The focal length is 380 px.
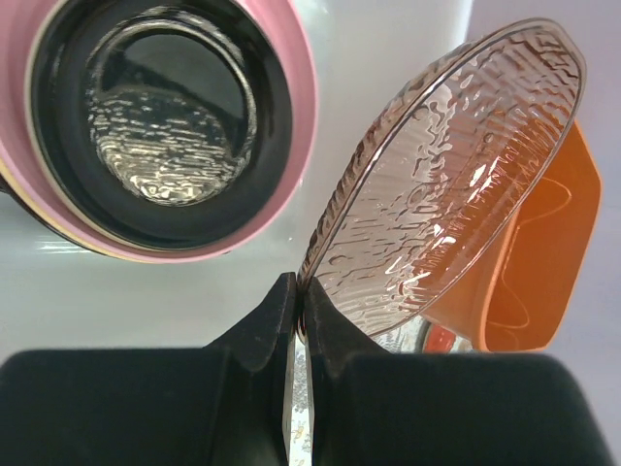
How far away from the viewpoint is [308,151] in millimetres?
284

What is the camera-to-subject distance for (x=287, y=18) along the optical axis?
25.0cm

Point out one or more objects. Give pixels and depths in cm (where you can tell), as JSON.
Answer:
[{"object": "black glossy plate", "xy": [155, 107], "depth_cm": 21.1}, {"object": "glass plate", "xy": [456, 165]}]

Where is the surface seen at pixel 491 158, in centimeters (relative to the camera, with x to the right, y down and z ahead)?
(8.3, -3.4, 16.7)

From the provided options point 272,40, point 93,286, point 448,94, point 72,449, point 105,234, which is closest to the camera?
point 72,449

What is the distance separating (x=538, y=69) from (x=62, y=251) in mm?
285

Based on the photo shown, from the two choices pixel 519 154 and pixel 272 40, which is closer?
pixel 519 154

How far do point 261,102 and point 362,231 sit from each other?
0.14 m

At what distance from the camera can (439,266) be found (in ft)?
0.66

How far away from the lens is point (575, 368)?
2.599 ft

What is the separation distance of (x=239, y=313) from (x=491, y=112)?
0.960ft

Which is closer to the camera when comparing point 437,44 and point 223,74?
point 223,74

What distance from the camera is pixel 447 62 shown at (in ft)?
0.37

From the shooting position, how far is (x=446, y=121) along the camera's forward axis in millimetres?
131

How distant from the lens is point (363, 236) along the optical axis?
147 millimetres

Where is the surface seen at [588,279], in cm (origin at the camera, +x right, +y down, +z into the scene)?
(61.4, 9.1, 80.9)

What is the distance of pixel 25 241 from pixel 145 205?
3.58 inches

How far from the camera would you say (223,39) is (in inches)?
8.69
